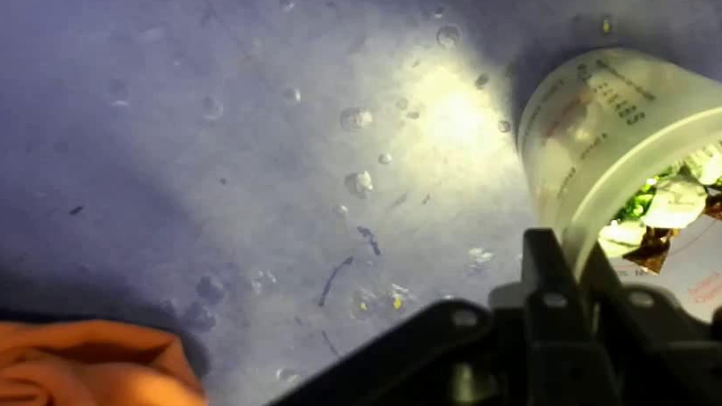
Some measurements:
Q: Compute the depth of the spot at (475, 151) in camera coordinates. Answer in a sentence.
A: The distance between the lens and the spot at (475, 151) is 0.246 metres.
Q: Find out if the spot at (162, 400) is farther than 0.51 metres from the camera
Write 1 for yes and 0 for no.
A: 0
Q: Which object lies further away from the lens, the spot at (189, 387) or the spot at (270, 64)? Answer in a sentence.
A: Between the spot at (189, 387) and the spot at (270, 64), the one lying at greater depth is the spot at (189, 387).
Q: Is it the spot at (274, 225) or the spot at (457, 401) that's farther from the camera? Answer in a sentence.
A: Between the spot at (274, 225) and the spot at (457, 401), the greater distance from the camera belongs to the spot at (274, 225).
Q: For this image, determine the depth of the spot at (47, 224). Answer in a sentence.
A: From the viewpoint of this photo, the spot at (47, 224) is 0.274 metres away.
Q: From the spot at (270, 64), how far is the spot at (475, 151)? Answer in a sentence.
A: The estimated distance from the spot at (475, 151) to the spot at (270, 64) is 0.082 metres.
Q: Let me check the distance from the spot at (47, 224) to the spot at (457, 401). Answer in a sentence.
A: Going straight from the spot at (47, 224) to the spot at (457, 401) covers 0.210 metres.
